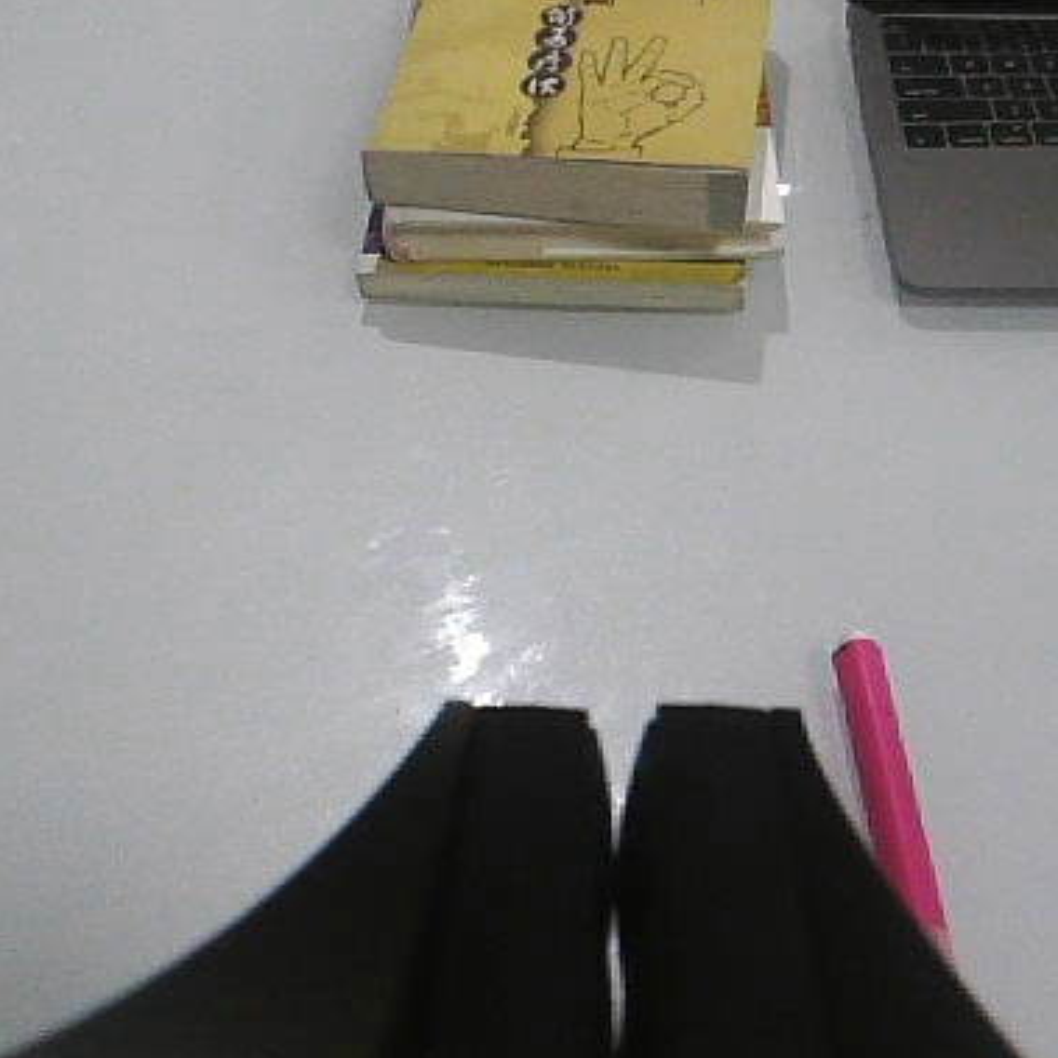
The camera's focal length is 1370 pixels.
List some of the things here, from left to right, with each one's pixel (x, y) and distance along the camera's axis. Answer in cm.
yellow book: [707, 286]; 53.6 cm
pink marker: [900, 847]; 38.4 cm

